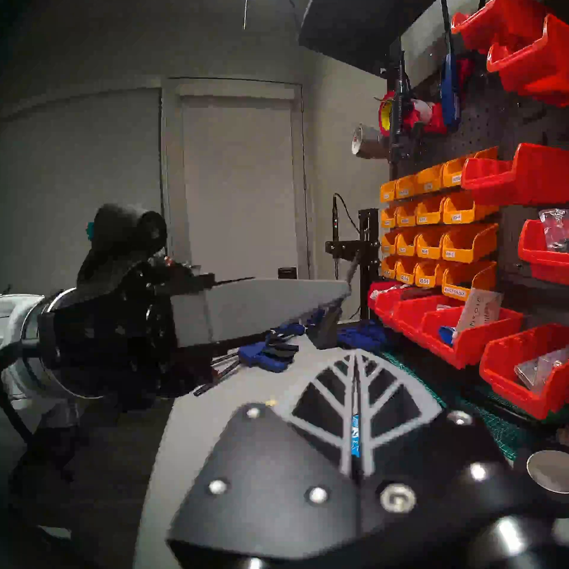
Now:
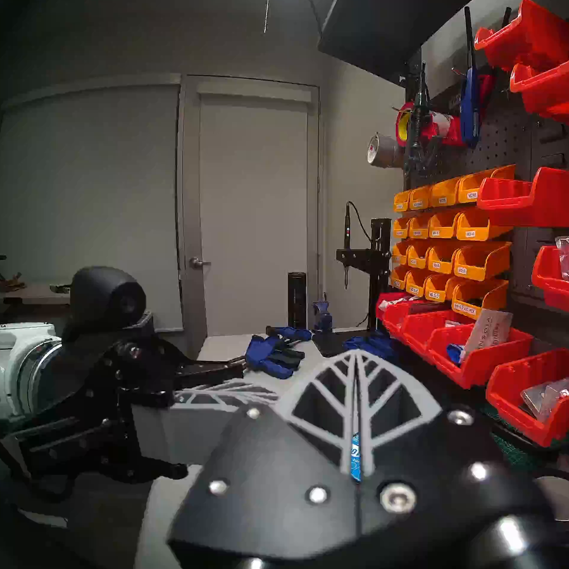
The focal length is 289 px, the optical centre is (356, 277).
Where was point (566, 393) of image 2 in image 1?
[559, 363]
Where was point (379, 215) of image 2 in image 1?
[366, 206]
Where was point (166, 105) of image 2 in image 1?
[148, 109]
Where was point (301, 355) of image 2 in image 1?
[295, 348]
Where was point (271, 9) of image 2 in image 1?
[250, 8]
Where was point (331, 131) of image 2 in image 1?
[315, 128]
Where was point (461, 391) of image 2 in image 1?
[455, 372]
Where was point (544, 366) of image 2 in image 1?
[535, 340]
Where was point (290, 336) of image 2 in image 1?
[283, 331]
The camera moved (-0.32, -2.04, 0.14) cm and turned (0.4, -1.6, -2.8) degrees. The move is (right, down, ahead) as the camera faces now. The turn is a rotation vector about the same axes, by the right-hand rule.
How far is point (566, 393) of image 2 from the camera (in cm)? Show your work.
Same point in image 1: (559, 363)
Lens distortion: too large to triangulate
Depth ≈ 31.1 cm
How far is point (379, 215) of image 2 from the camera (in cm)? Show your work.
Same point in image 1: (366, 206)
Lens distortion: small
Corrected for the turn = (366, 206) rotated by (-0.4, 1.6, 2.8) degrees = (377, 209)
Disparity in y = 209 − 215 = -6 px, too small to triangulate
Depth ≈ 133.8 cm
